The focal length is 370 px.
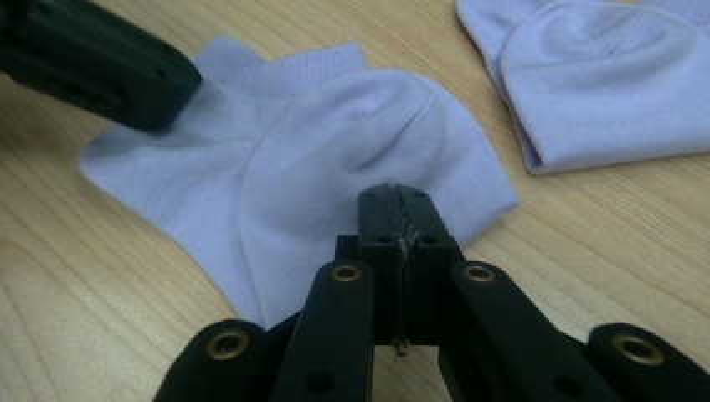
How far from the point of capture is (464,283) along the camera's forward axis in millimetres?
66

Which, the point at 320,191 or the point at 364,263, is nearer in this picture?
the point at 364,263

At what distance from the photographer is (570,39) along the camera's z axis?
143 mm

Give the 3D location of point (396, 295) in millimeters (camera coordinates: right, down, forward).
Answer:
(9, 20, 75)

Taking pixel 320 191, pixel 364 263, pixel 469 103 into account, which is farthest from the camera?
pixel 469 103

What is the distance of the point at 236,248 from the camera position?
0.105m

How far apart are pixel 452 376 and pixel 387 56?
0.123 meters

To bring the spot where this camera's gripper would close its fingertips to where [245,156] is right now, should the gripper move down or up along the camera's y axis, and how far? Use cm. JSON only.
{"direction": "up", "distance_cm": 2.0}

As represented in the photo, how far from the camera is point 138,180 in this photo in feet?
0.366

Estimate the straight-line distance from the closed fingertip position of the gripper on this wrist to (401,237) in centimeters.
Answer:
3.8

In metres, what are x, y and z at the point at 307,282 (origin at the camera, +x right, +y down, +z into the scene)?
(-0.011, 0.020, 0.089)

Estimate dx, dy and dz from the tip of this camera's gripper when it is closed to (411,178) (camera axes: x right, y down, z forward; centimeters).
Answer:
(0.6, -1.2, -1.8)

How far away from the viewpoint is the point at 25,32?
0.081m

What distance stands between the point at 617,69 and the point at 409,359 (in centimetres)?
12.2

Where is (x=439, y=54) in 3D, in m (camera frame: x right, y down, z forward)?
(0.036, -0.061, 0.152)

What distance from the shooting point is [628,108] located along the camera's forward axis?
0.411 ft

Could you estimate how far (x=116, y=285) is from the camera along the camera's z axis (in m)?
0.104

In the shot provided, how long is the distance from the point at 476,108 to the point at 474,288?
0.313 feet

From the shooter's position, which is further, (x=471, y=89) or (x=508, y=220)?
(x=471, y=89)

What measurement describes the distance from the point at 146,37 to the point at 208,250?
6.4cm

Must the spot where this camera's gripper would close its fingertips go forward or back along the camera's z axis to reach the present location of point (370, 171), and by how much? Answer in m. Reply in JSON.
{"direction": "back", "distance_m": 0.018}

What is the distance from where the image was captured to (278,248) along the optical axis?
91 mm

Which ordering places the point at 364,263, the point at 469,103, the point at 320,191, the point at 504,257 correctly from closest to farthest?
the point at 364,263, the point at 320,191, the point at 504,257, the point at 469,103

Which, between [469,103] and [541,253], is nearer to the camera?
[541,253]

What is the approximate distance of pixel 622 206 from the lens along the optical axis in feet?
0.411

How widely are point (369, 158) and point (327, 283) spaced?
0.039m

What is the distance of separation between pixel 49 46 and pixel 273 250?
0.071m
